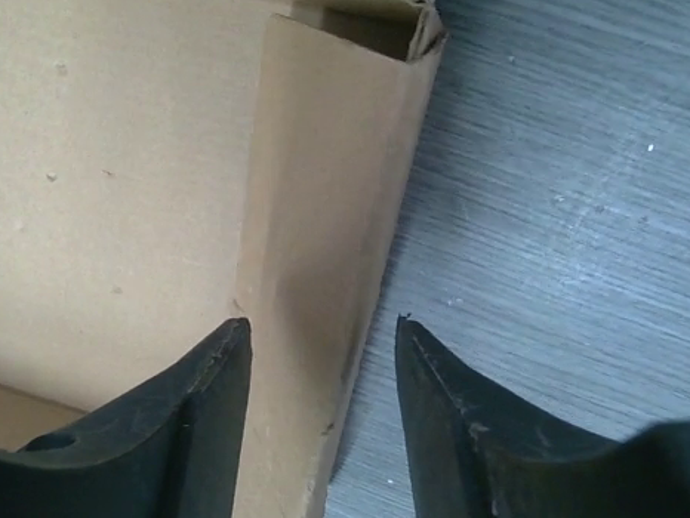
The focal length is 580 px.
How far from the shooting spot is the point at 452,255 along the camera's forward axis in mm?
185

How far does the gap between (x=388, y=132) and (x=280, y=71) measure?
52mm

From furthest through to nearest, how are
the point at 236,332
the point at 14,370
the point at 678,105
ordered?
the point at 14,370 > the point at 678,105 > the point at 236,332

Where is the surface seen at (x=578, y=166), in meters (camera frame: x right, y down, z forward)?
(0.066, -0.026, 0.166)

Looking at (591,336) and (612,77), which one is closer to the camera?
(612,77)

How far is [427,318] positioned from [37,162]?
14.4 cm

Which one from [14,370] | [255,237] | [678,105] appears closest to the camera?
[678,105]

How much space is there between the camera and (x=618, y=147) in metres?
0.16

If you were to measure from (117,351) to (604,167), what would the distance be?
185mm

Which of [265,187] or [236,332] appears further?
[265,187]

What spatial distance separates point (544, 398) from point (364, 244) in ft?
0.36

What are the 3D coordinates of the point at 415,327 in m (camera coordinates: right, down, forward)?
(0.016, 0.016, 0.134)

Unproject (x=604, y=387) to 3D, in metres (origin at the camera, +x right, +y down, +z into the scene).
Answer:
(0.086, 0.042, 0.195)

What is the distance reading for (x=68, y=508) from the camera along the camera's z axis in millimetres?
50

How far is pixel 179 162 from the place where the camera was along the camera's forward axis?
18.6 centimetres

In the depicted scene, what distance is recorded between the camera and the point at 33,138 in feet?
0.63

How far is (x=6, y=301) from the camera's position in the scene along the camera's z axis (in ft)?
0.75

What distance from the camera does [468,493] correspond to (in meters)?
0.07

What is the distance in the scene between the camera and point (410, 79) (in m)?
0.11

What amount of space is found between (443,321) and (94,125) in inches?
5.20

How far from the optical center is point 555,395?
0.655ft

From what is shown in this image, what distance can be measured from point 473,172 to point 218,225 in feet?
0.28
